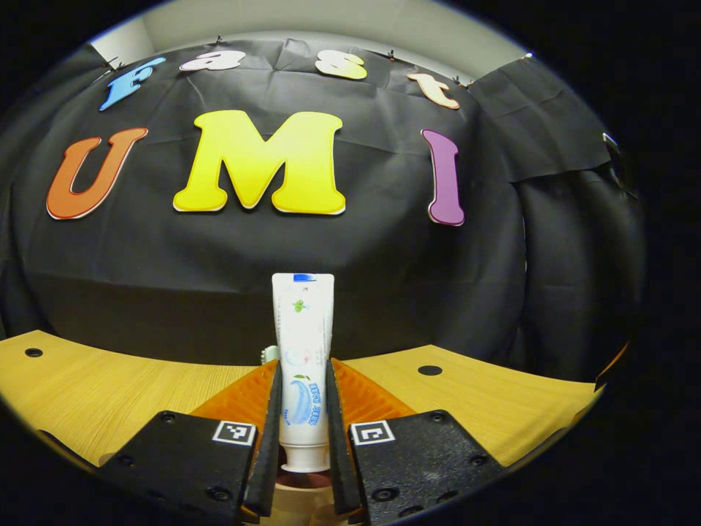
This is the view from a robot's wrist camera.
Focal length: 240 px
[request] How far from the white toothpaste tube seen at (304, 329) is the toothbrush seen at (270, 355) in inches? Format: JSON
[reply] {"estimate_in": 1.5}
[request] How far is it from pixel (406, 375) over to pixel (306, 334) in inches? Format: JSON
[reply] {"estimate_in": 12.8}
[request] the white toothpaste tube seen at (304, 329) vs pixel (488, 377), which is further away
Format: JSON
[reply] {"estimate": "pixel (488, 377)"}
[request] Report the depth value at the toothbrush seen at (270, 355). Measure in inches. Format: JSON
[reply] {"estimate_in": 5.5}
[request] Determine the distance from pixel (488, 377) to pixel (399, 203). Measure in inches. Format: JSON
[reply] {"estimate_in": 17.4}
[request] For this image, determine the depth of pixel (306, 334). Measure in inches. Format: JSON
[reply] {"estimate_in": 5.1}
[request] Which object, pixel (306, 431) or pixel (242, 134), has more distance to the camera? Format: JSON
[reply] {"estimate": "pixel (242, 134)"}
